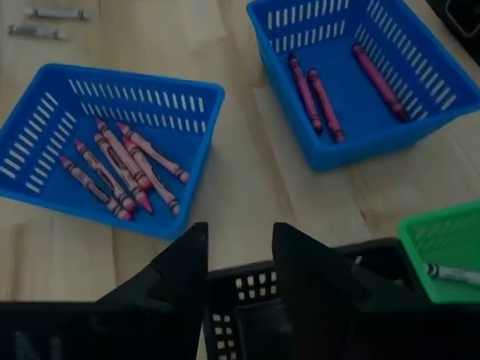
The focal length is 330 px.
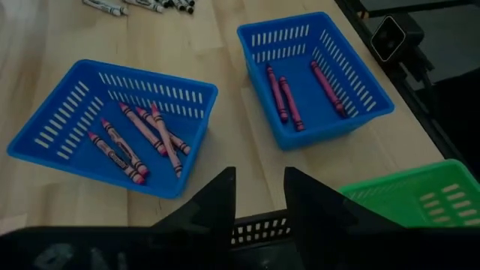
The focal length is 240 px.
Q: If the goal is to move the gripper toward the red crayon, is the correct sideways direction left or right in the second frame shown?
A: Right.
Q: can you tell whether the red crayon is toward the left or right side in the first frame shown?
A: Right.
